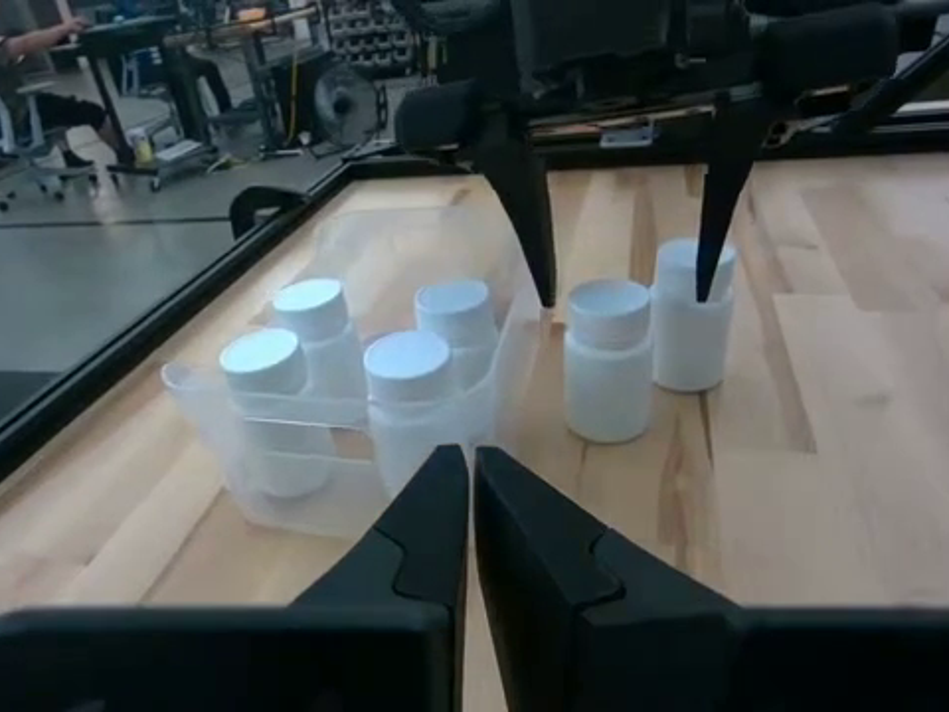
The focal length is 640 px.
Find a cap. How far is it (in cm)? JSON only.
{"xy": [311, 307], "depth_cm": 29.8}
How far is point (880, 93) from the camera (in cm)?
56.6
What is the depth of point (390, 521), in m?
0.077
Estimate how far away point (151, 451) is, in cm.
33.6
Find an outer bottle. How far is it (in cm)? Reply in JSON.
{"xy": [609, 303], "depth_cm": 27.1}
